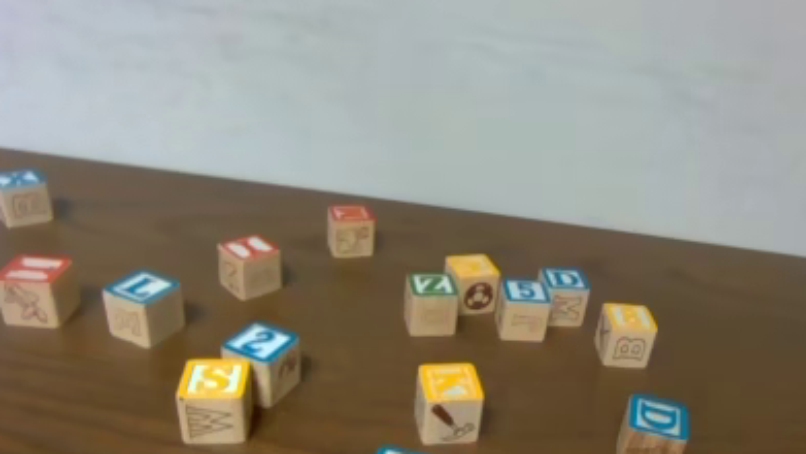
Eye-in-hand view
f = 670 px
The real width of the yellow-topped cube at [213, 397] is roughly 0.03 metres.
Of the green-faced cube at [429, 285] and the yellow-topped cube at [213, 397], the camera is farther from the green-faced cube.
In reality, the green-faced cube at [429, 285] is 0.03 metres wide.
